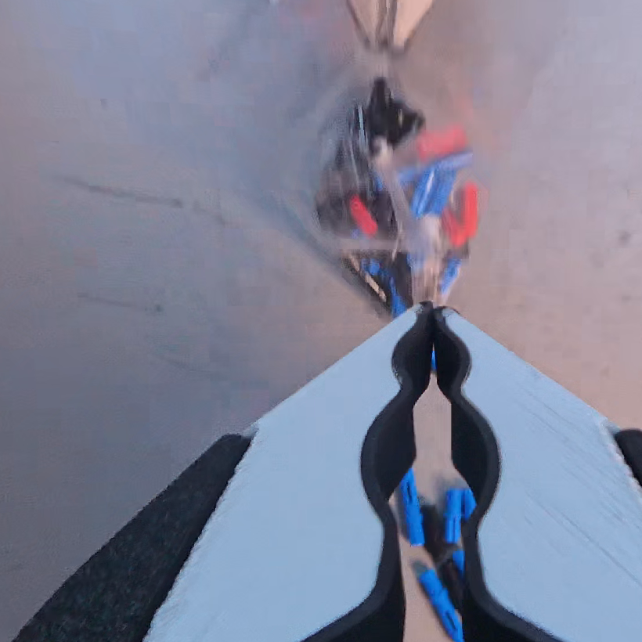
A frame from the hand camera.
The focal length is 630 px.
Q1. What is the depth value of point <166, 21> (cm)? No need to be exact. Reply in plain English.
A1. The camera is separated from point <166, 21> by 25 cm.

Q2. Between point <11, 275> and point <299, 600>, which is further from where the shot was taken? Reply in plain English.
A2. Of point <299, 600> and point <11, 275>, the one sitting further away is point <11, 275>.

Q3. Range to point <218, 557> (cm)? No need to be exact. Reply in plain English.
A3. The distance between the lens and point <218, 557> is 8 cm.

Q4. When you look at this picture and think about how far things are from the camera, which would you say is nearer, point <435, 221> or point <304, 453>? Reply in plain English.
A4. From the camera's viewpoint, the closer of point <435, 221> and point <304, 453> is point <304, 453>.

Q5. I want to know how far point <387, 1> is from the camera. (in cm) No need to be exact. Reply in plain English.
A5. From the lens, point <387, 1> is about 18 cm away.

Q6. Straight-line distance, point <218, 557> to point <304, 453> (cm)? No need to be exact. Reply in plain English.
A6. Between point <218, 557> and point <304, 453>, the distance is 2 cm.

